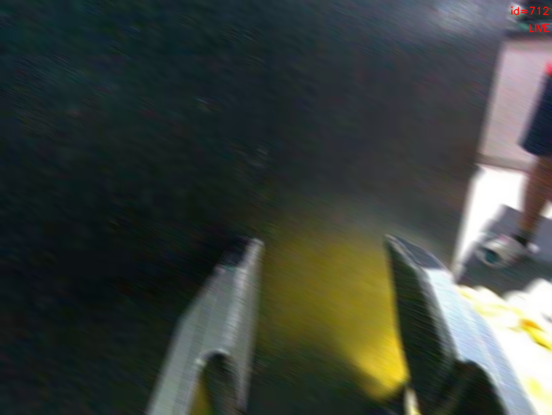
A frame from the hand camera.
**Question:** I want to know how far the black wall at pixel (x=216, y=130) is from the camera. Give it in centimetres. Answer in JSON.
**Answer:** {"estimate_cm": 10.1}

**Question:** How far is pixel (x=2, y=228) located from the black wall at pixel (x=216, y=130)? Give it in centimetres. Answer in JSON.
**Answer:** {"estimate_cm": 5.5}

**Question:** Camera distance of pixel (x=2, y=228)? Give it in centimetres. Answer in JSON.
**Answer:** {"estimate_cm": 7.3}

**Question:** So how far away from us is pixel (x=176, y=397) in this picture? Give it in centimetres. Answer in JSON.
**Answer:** {"estimate_cm": 6.0}

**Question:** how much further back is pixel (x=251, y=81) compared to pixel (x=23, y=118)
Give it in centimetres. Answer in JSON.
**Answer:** {"estimate_cm": 3.6}

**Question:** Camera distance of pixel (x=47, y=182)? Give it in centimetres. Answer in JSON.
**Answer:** {"estimate_cm": 7.6}

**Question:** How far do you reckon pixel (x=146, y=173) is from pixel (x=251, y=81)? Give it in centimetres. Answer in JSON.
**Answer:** {"estimate_cm": 4.2}

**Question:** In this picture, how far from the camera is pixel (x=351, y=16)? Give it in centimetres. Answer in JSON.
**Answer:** {"estimate_cm": 14.0}

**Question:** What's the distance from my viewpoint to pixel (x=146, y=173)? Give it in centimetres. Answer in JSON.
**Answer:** {"estimate_cm": 9.0}

